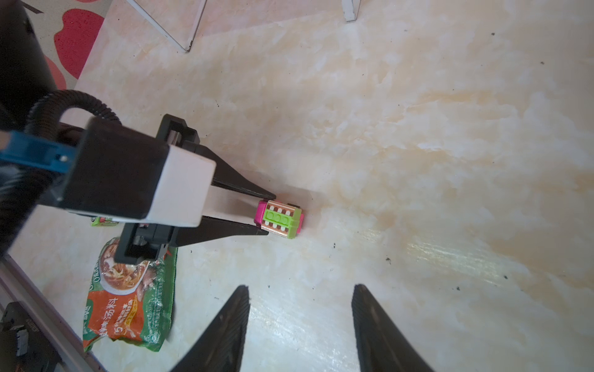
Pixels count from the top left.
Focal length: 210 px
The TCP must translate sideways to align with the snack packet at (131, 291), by 205 mm to the left.
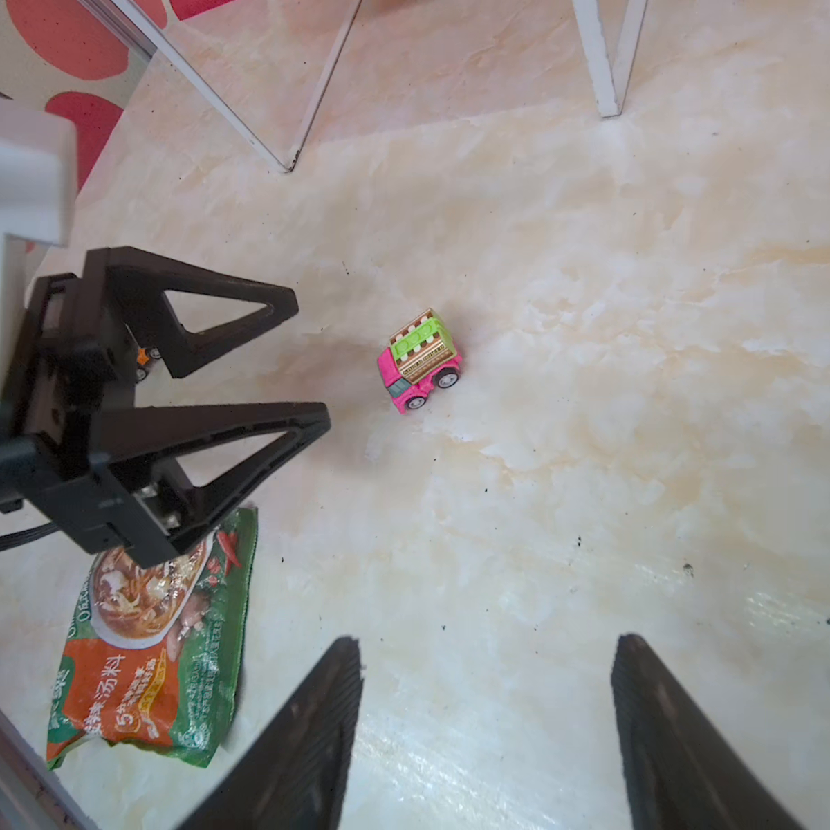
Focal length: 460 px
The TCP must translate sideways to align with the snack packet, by 193 mm to the left.
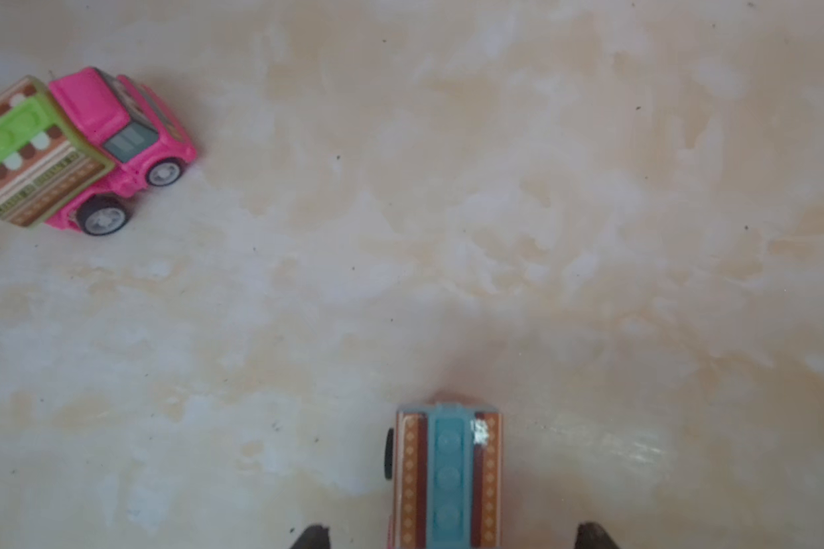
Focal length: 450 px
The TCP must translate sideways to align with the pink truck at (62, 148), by 101 mm to the left.
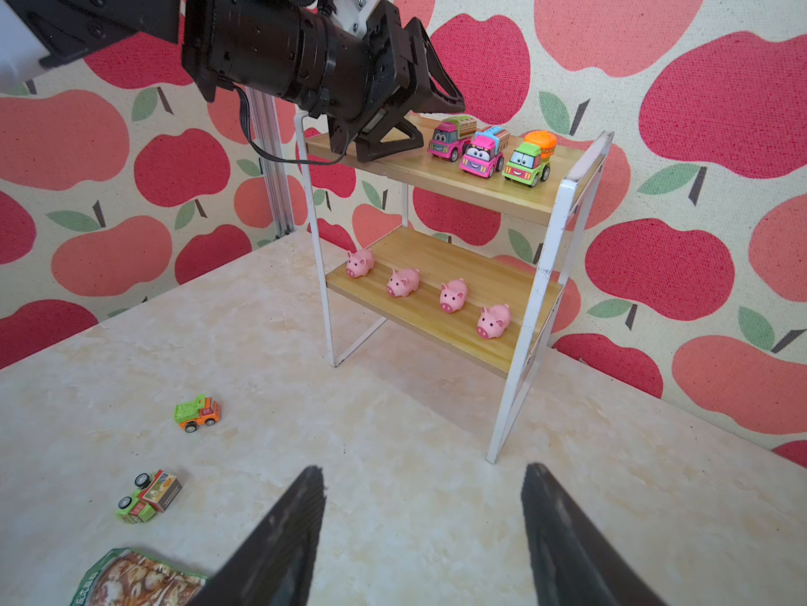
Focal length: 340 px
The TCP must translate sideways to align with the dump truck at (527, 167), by 95 mm to the right.
